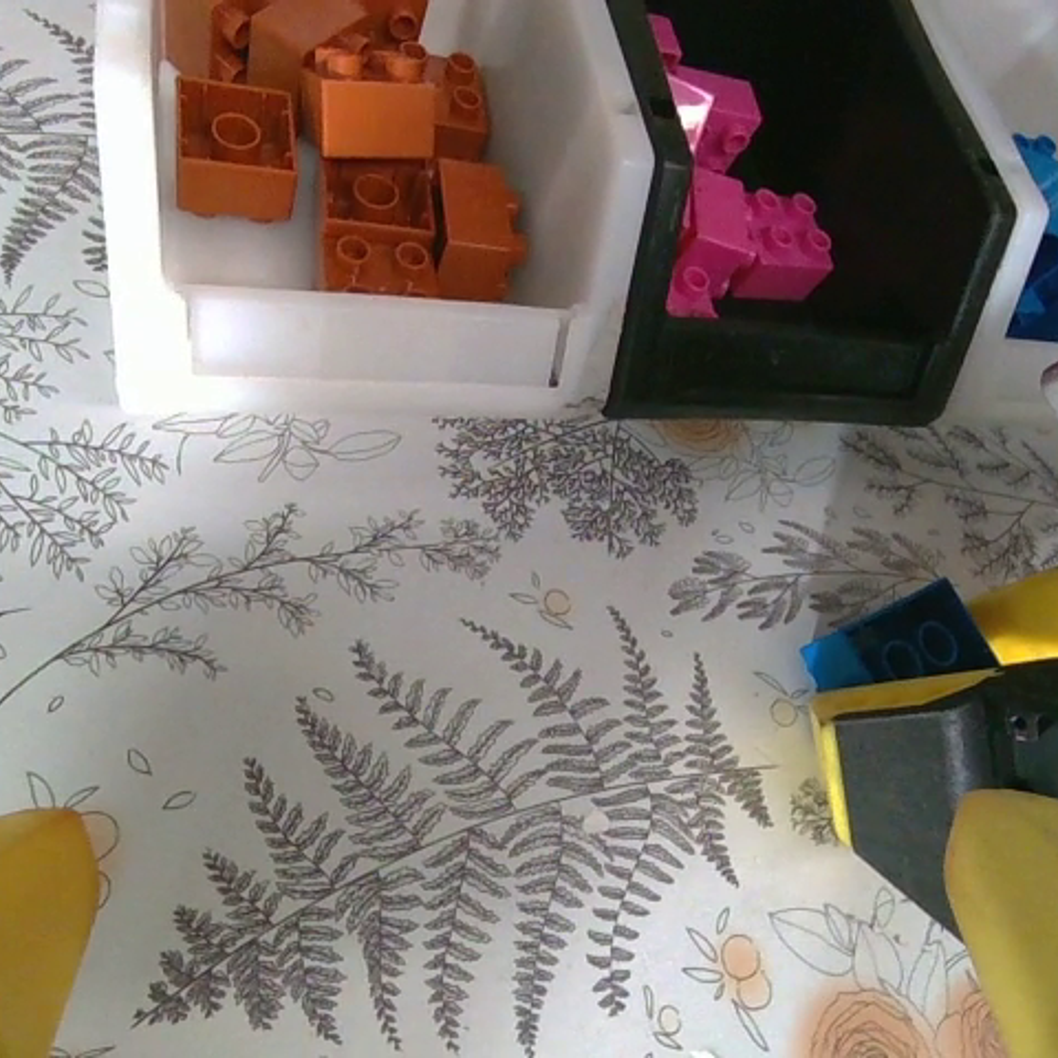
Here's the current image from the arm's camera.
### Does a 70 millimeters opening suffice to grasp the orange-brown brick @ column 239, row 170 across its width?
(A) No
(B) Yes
(B)

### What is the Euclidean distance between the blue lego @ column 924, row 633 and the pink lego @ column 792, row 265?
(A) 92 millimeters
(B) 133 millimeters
(B)

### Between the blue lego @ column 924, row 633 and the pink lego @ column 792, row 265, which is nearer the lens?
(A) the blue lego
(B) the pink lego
(A)

